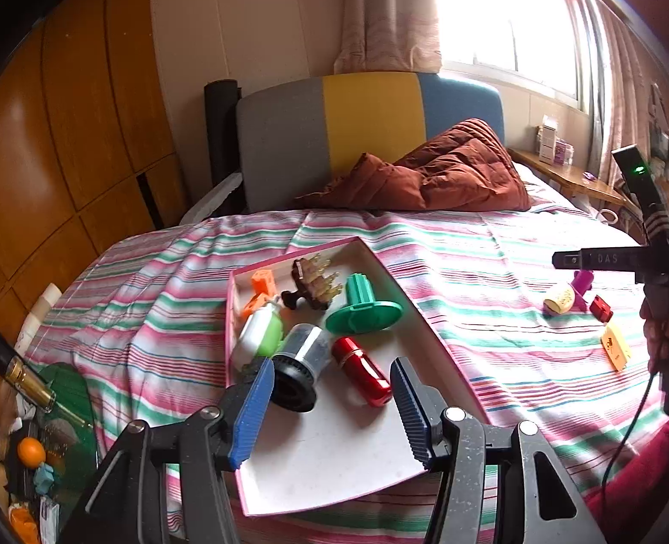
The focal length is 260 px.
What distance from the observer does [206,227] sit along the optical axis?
1.782ft

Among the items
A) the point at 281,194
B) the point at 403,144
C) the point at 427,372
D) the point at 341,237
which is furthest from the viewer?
the point at 281,194

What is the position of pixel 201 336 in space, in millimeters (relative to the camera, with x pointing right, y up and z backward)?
(-169, -79, -295)

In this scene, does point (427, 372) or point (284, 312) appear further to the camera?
point (284, 312)

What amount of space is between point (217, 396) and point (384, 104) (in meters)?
1.034

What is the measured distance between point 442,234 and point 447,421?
1.307ft

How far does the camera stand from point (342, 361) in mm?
220

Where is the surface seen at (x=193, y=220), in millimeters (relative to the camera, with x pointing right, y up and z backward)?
(-418, 162, -694)

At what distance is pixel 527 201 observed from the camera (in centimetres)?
51.4

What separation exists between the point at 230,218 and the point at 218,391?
44.2 centimetres

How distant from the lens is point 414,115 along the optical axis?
0.848 metres

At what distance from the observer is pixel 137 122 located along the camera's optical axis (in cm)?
83.6

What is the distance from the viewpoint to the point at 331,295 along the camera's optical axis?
285 millimetres

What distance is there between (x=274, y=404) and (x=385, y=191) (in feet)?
1.300

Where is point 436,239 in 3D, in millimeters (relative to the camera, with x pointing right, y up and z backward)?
(167, 55, -409)

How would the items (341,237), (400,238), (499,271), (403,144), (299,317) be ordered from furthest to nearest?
(403,144)
(341,237)
(400,238)
(499,271)
(299,317)

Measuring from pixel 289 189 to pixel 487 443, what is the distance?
1.082 meters

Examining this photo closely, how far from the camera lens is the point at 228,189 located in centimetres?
91.7

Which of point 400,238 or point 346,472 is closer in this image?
point 346,472

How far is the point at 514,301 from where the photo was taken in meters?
0.284

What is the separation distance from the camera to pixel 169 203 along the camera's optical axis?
45.09 inches

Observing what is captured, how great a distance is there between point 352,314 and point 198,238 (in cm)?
42.2

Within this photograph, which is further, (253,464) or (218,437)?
(253,464)
